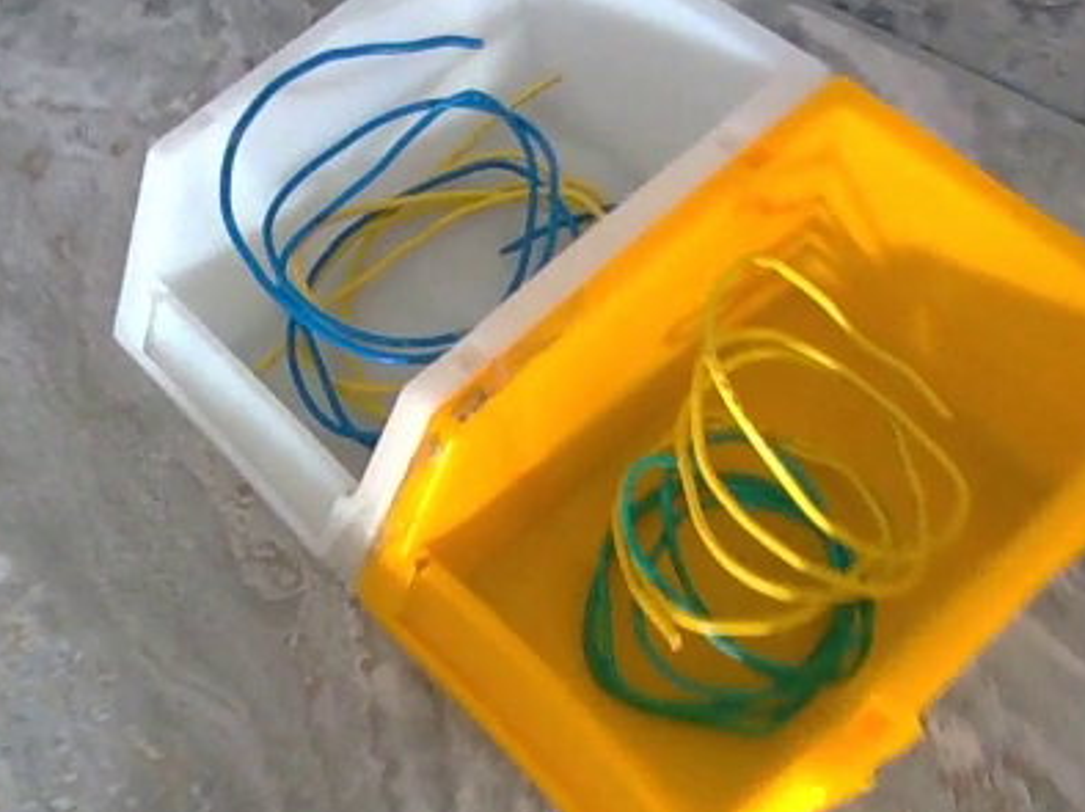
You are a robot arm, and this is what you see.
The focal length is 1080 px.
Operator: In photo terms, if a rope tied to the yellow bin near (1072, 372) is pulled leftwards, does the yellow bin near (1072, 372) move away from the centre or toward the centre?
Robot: Toward the centre.
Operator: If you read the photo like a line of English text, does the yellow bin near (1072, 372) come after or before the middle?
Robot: After.
